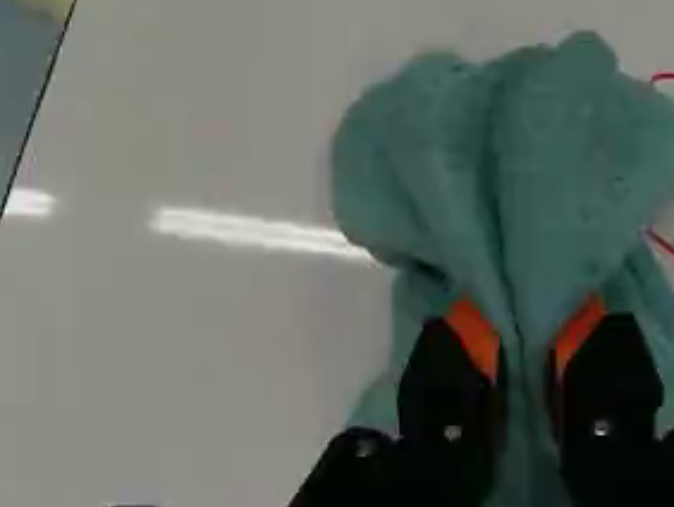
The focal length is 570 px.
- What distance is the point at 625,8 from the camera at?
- Approximately 23.7 cm.
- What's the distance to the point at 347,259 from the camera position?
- Approximately 25.3 cm.
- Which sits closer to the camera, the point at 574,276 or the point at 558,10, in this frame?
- The point at 574,276.
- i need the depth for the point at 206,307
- Approximately 26.7 cm.
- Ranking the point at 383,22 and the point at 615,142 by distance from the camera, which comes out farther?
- The point at 383,22.
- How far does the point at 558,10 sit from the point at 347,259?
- Approximately 15.2 cm.
